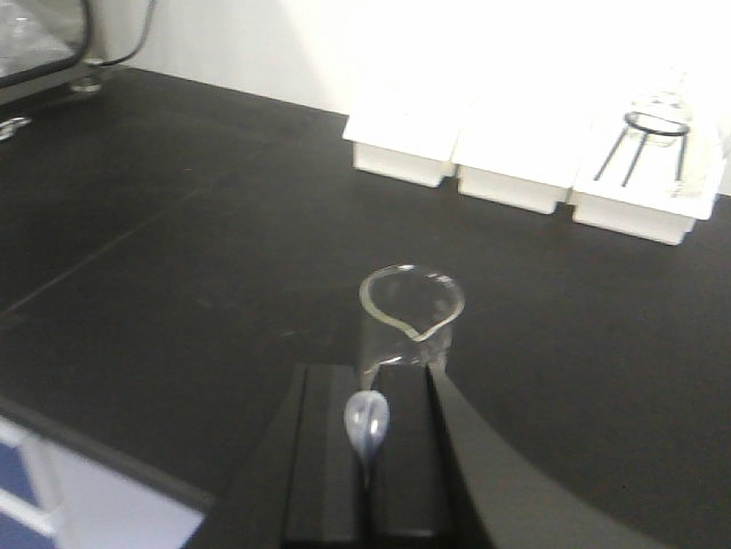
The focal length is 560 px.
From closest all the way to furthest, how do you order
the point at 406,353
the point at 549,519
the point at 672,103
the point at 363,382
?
the point at 549,519
the point at 406,353
the point at 363,382
the point at 672,103

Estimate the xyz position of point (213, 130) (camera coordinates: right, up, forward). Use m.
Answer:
(-0.254, 0.209, 0.937)

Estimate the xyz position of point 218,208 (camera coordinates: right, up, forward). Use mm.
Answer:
(-188, 62, 721)

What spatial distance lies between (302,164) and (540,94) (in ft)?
1.286

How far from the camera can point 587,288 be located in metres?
0.628

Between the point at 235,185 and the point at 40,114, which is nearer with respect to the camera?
the point at 235,185

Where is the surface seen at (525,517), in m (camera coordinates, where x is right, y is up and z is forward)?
(0.020, -0.032, 0.070)

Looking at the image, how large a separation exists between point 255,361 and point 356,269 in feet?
0.578

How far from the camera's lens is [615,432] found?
0.458m

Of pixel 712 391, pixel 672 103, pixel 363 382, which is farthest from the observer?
pixel 672 103

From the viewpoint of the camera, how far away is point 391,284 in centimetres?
45.9

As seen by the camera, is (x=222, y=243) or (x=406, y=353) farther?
(x=222, y=243)

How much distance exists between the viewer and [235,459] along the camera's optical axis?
41.5 cm

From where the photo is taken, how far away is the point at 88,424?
0.432 meters

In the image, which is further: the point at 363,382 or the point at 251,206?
the point at 251,206

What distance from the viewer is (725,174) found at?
0.857 m

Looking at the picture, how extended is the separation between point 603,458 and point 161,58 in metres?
1.086

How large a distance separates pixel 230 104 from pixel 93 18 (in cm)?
26.6

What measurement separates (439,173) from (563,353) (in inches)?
13.73

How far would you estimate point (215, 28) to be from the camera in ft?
3.512

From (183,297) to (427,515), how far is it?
520 millimetres

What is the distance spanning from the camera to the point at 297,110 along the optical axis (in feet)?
3.439

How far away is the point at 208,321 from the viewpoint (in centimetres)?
53.7
